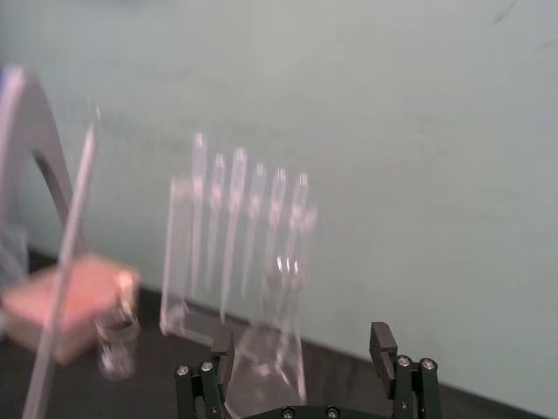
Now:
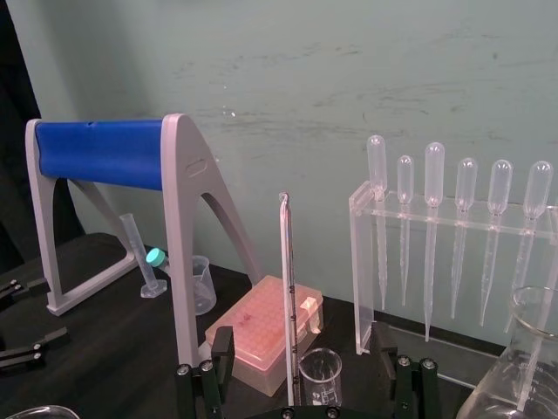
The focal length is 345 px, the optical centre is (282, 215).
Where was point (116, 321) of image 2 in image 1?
out of view
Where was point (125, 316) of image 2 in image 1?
out of view
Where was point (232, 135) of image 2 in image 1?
[91, 130]
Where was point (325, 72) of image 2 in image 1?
[192, 95]
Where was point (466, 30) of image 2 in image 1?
[301, 95]
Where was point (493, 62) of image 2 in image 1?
[315, 124]
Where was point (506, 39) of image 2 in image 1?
[325, 110]
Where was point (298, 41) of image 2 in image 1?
[173, 62]
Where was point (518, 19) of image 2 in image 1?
[332, 98]
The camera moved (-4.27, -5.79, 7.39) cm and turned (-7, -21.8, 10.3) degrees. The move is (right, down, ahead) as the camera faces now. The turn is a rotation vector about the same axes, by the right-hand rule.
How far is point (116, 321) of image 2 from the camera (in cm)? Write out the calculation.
Match in image 1: out of view, so can't triangulate
Depth by eye ~ 49.0 cm
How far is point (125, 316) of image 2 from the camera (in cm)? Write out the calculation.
Match in image 1: out of view, so can't triangulate
Depth by eye ~ 49.7 cm
